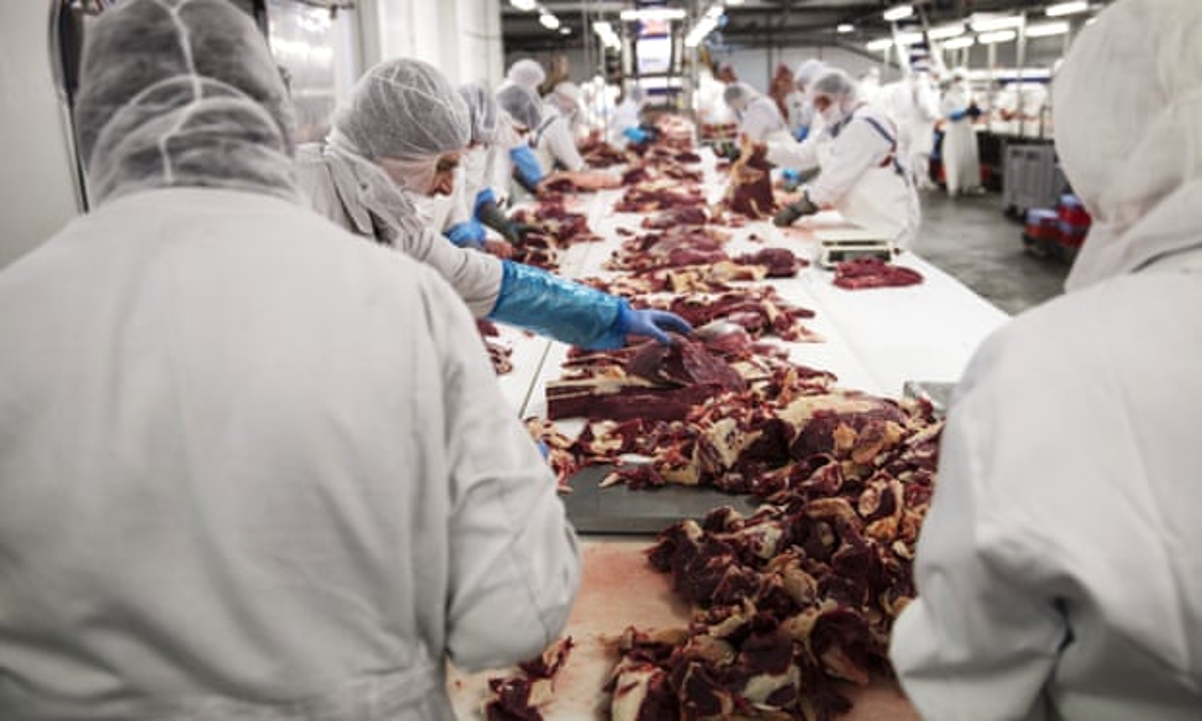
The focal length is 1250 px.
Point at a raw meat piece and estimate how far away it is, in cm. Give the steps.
Position in the image: (873, 274)
Opposite edges: (836, 274), (921, 276)
Size in pixels = sqrt((921 - 836)**2 + (276 - 274)**2) = 85 px
Actual size ~ 22.0 cm
Depth = focal length * actual size / size in pixels = 1250 * 22.0 / 85 = 323.5 cm
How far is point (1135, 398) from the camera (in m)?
1.217
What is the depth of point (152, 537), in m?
1.199
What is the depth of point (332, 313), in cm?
122.4
